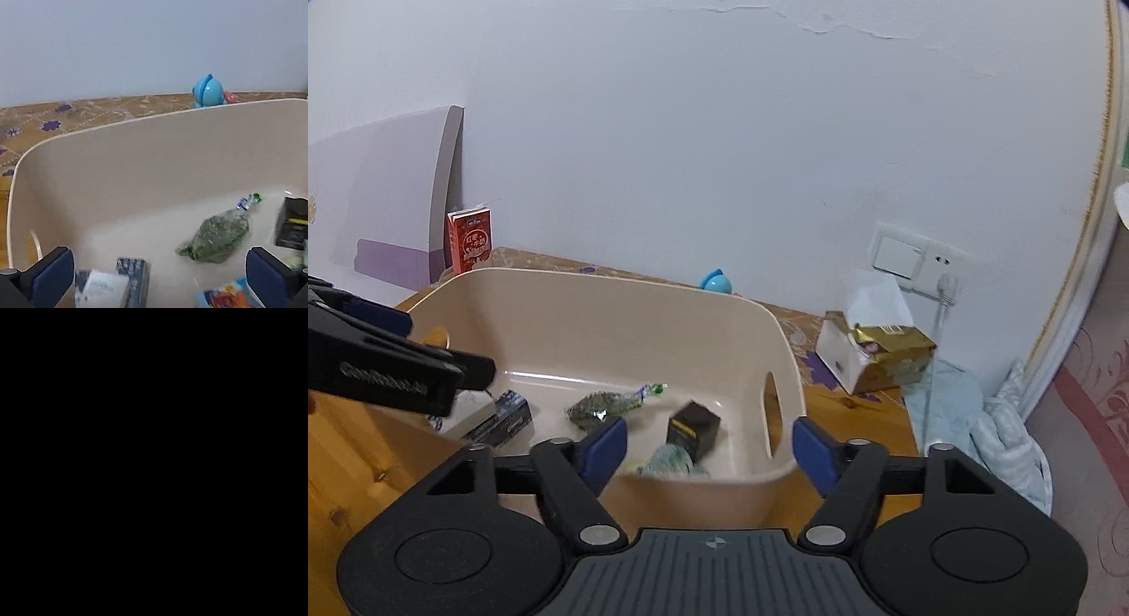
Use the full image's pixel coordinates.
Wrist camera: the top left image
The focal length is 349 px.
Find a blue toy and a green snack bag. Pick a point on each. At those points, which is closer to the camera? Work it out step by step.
Blue toy: at (208, 91), depth ≈ 49.6 cm
Green snack bag: at (215, 235), depth ≈ 31.4 cm
Comparison: 31.4 < 49.6
Closer: green snack bag
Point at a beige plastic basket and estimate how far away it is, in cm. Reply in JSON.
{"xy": [254, 126], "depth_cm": 33.7}
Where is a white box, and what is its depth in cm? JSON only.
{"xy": [99, 305], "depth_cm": 24.3}
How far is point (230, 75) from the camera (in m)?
0.599
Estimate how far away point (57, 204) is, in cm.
30.5
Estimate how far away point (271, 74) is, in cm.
60.4
